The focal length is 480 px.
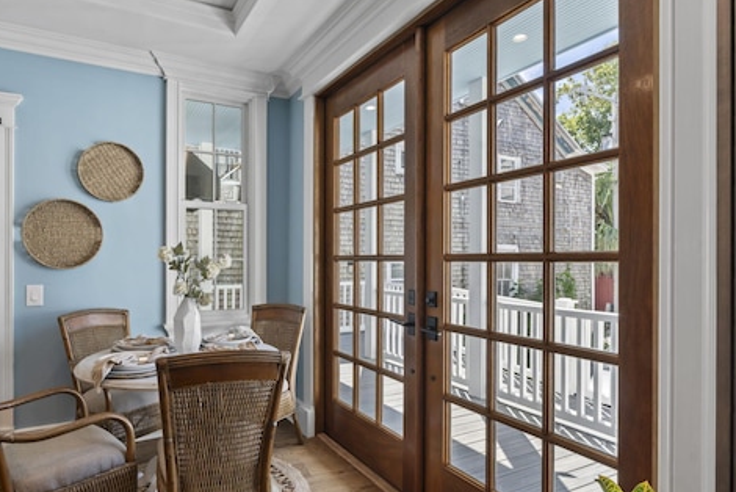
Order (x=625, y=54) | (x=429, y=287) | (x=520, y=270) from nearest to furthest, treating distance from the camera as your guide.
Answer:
(x=625, y=54)
(x=520, y=270)
(x=429, y=287)

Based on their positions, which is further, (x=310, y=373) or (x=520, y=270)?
(x=310, y=373)

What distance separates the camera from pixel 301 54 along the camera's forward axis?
319cm

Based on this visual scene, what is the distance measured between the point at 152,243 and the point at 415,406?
80.5 inches

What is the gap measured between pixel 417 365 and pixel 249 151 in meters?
2.12

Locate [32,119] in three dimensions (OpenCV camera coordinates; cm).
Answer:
(-205, -77, 279)

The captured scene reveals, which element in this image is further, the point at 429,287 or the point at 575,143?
the point at 429,287

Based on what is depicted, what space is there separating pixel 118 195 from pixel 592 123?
8.95ft

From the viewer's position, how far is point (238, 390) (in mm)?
1579

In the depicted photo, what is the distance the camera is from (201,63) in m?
3.30

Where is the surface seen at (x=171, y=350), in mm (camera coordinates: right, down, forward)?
(-967, 512, 2261)

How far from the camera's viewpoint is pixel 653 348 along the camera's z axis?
4.45 feet

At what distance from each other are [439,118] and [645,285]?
117 cm

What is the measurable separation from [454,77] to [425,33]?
320 millimetres

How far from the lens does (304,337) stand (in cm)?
328

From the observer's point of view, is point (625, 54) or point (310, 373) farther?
point (310, 373)

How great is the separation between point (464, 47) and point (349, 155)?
1048mm

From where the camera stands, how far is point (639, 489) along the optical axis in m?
1.03

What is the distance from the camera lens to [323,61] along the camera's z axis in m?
3.04

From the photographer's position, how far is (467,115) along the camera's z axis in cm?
209

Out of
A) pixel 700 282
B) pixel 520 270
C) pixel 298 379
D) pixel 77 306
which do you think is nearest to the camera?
pixel 700 282

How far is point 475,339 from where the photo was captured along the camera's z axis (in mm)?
2038

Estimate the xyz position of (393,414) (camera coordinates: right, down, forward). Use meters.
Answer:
(0.13, 0.91, 2.58)
